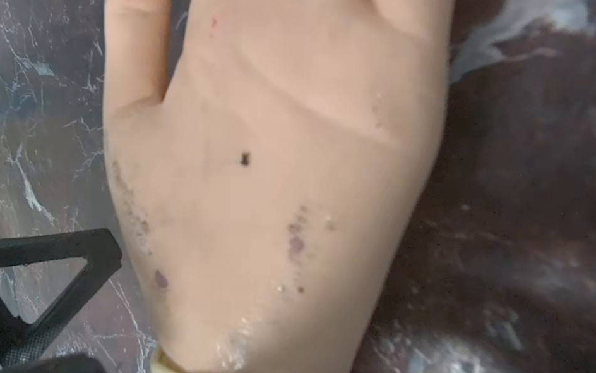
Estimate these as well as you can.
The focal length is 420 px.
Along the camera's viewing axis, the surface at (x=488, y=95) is 98 mm out.
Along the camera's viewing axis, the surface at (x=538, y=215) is 96 mm out.
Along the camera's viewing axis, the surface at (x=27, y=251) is 159 mm out.
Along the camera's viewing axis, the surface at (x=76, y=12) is 212 mm out.
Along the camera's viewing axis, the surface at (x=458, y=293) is 107 mm out.
